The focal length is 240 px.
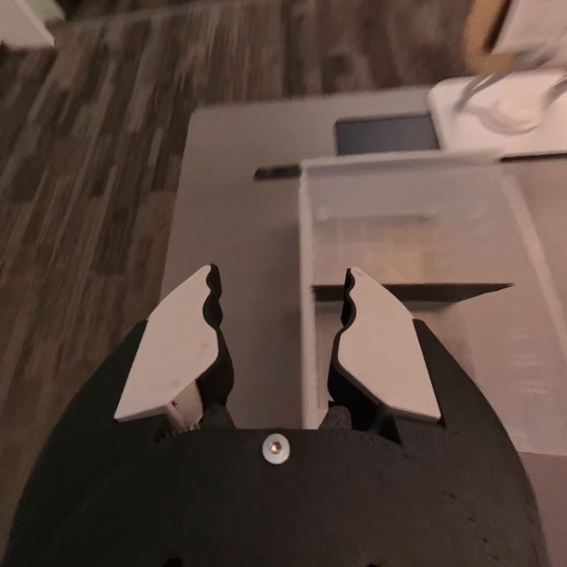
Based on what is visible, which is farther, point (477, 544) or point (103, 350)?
point (103, 350)

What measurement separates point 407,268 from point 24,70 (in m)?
3.19

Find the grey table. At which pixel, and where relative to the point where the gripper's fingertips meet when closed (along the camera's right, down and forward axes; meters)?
[239,245], offset (-0.067, -0.049, 0.217)

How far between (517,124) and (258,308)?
0.49m

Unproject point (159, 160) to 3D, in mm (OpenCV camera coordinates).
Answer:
(-737, -732, 1419)

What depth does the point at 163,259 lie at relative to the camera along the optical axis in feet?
3.95

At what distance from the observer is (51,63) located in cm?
187.3

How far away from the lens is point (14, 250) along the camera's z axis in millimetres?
1321

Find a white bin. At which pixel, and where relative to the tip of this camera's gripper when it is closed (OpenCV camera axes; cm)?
(306, 276), offset (2.5, 0.2, 10.3)

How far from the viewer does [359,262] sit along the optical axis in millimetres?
335

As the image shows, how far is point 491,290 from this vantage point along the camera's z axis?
0.25m

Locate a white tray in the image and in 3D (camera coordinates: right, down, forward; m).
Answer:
[490, 107], at (0.335, -0.284, 0.384)

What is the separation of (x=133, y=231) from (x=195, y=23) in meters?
1.82

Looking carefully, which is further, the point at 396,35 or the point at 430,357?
the point at 396,35

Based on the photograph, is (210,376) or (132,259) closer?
(210,376)

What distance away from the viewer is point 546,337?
204 millimetres

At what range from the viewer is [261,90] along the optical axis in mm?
1515

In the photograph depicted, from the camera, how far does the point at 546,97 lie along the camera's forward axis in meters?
0.38

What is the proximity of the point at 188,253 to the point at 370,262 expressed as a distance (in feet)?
0.89

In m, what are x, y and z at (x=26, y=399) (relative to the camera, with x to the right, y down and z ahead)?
(-1.145, 0.517, 1.061)
